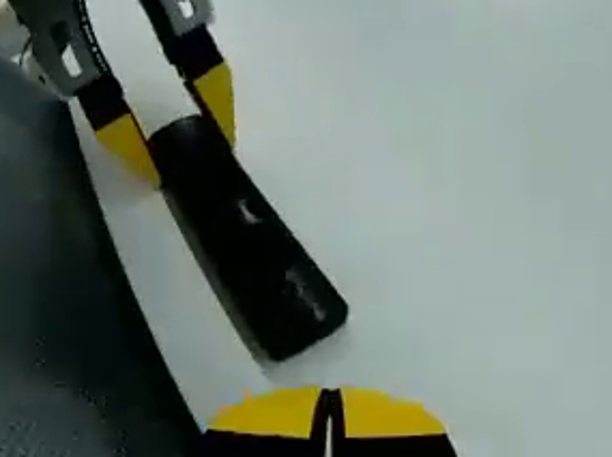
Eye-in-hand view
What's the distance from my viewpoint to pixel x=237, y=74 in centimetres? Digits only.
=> 29.3
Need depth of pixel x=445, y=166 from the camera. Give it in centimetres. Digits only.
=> 22.7
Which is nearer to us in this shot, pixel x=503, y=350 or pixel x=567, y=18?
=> pixel x=503, y=350
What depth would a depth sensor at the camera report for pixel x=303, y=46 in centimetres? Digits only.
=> 30.4
